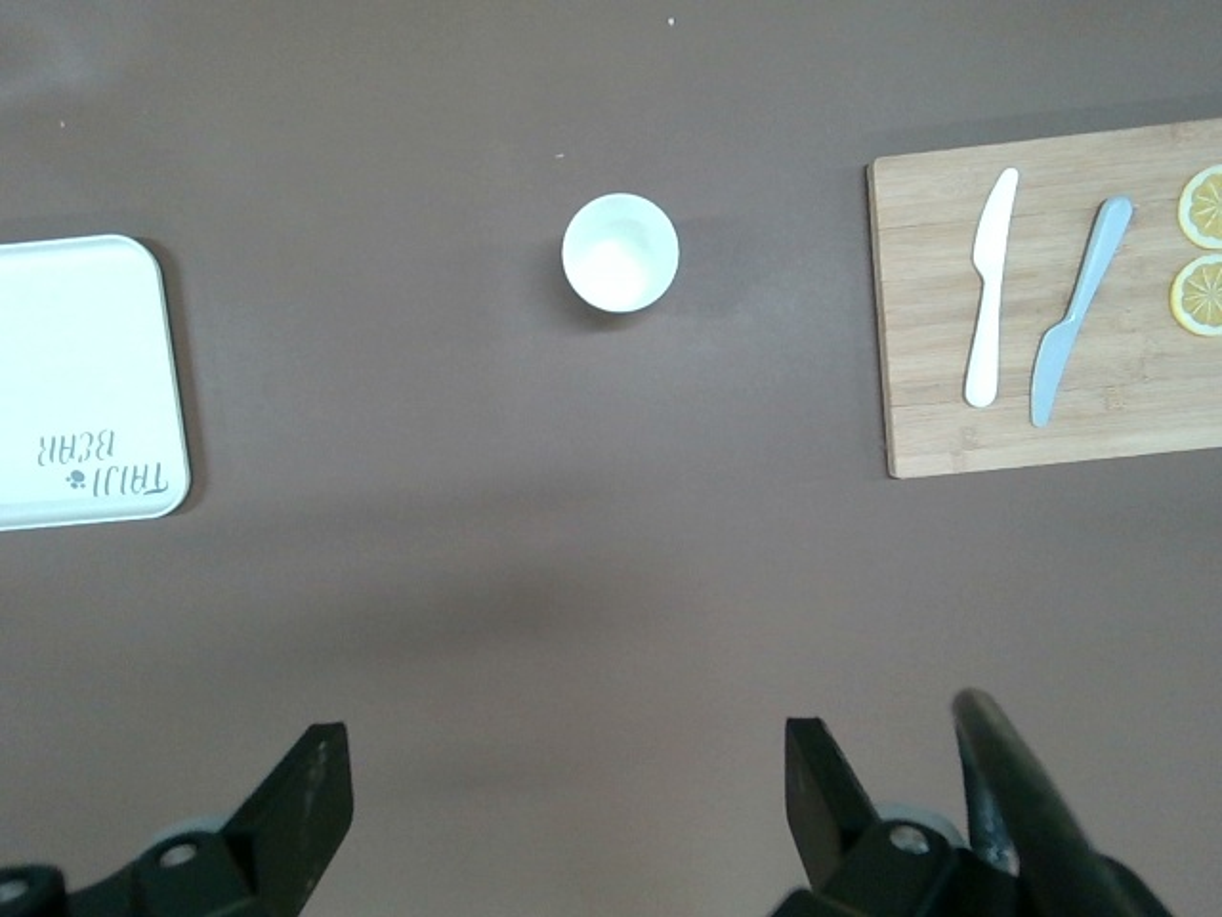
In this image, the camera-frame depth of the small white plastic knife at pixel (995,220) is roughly 53.7 cm.
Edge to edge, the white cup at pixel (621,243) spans 7.8 cm.
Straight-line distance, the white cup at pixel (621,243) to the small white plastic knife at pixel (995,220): 27.5 cm.
